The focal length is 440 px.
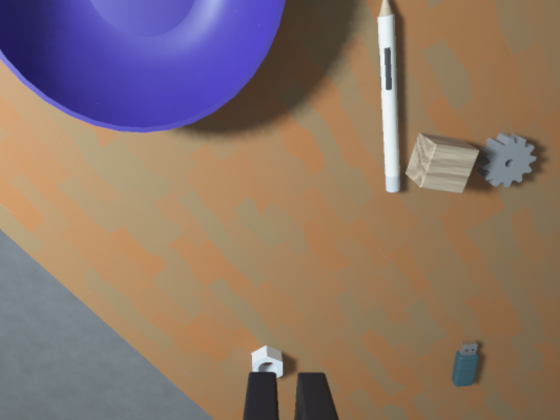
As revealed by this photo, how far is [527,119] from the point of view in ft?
1.03

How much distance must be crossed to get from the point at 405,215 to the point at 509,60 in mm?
119

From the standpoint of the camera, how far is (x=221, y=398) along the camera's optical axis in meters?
0.40

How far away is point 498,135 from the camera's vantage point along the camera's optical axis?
0.32 metres

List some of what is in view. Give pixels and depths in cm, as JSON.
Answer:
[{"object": "gear", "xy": [504, 160], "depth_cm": 31.0}, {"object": "pen", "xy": [389, 95], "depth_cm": 28.9}, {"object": "bowl", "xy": [128, 27], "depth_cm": 26.4}, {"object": "USB stick", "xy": [465, 364], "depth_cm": 39.0}, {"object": "block", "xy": [441, 163], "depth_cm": 29.0}, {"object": "nut", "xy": [268, 356], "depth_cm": 36.5}]

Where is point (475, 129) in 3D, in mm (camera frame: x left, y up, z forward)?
(-132, 54, 314)

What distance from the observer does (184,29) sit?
10.53 inches

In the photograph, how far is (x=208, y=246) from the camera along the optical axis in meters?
0.33

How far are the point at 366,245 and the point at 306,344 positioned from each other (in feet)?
0.35

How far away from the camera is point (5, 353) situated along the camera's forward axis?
1.50 metres

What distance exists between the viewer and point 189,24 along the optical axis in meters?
0.27

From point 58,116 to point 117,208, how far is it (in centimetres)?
7.3

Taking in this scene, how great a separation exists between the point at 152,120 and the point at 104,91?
0.04 metres

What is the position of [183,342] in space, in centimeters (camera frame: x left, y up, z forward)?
(8.3, -11.4, 36.9)

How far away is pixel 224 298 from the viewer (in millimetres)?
354
